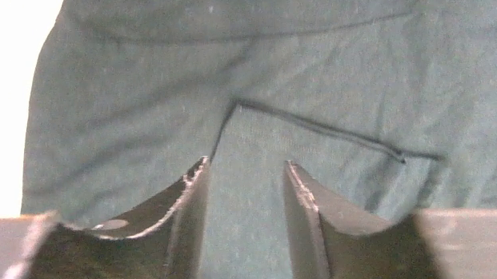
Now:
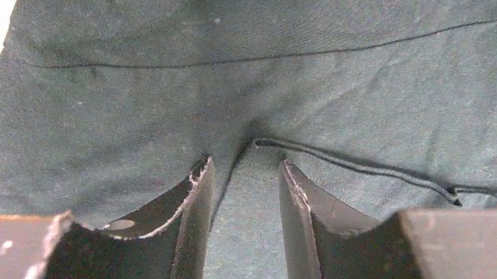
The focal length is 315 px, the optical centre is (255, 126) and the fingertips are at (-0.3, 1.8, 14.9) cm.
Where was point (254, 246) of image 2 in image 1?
[239, 204]
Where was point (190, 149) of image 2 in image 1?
[188, 110]
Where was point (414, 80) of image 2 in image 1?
[360, 59]
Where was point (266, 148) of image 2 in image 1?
[248, 111]
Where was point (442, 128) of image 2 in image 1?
[386, 100]
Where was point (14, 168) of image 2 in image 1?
[48, 124]
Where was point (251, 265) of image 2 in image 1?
[237, 222]
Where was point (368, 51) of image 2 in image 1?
[323, 34]
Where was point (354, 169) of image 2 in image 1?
[319, 133]
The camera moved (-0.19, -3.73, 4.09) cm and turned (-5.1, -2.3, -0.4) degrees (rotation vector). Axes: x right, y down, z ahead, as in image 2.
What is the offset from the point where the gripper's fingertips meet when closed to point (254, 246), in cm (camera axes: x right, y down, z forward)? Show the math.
In image 1: (239, 204)
Lens distortion: small
Corrected for the turn = (239, 204) rotated by (5.1, 2.3, 0.4) degrees = (251, 175)
Shift in y = 175 − 246 = -71 px
Pixels from centre = 175 − 126 = 49 px
Depth = (focal length × move down − pixels from centre × move ahead) ÷ shift = (315 × (-3.73) − 49 × 4.09) ÷ (-71) = (-1174.95 − 200.41) ÷ (-71) = -1375.36 ÷ (-71) = 19.4 cm
Right of the camera = (x − centre x) × depth ÷ focal length = (254 − 255) × 19.4 ÷ 315 = -0.1 cm
Down from the camera = (y − centre y) × depth ÷ focal length = (246 − 126) × 19.4 ÷ 315 = 7.4 cm
From the fingertips = (right, down, depth) − fingertips = (-0.1, 7.4, 19.4) − (-0.3, 1.8, 14.9) = (0.2, 5.6, 4.5) cm
Between the fingers? no
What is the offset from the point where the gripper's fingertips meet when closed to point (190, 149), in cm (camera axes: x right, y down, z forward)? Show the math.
In image 1: (188, 110)
Lens distortion: small
Corrected for the turn = (188, 110) rotated by (5.1, 2.3, 0.4) degrees = (201, 81)
Shift in y = 81 − 149 = -68 px
Pixels from centre = 81 − 126 = -45 px
Depth = (focal length × move down − pixels from centre × move ahead) ÷ shift = (315 × (-3.73) − (-45) × 4.09) ÷ (-68) = (-1174.95 − (-184.05)) ÷ (-68) = -990.9 ÷ (-68) = 14.6 cm
Right of the camera = (x − centre x) × depth ÷ focal length = (190 − 255) × 14.6 ÷ 315 = -3.0 cm
Down from the camera = (y − centre y) × depth ÷ focal length = (149 − 126) × 14.6 ÷ 315 = 1.1 cm
From the fingertips = (right, down, depth) − fingertips = (-3.0, 1.1, 14.6) − (-0.3, 1.8, 14.9) = (-2.7, -0.7, -0.3) cm
Between the fingers? maybe
